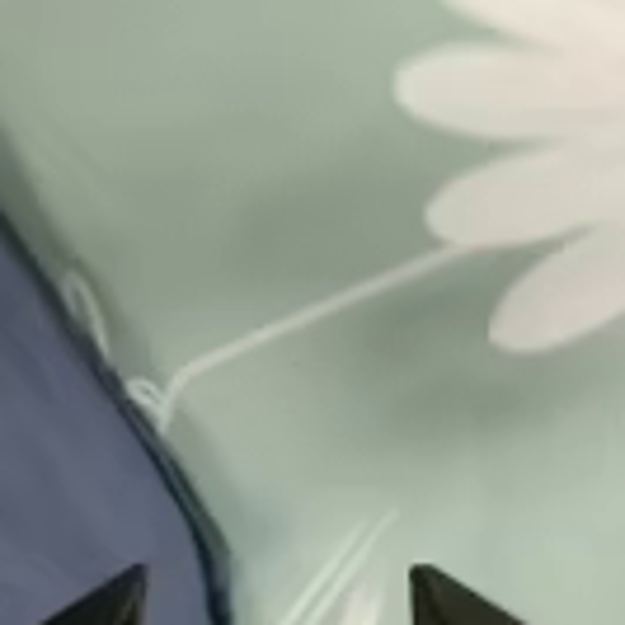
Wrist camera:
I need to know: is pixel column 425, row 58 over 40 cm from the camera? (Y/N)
N
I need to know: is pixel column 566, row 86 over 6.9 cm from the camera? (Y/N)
Y
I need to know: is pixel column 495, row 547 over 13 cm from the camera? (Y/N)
Y
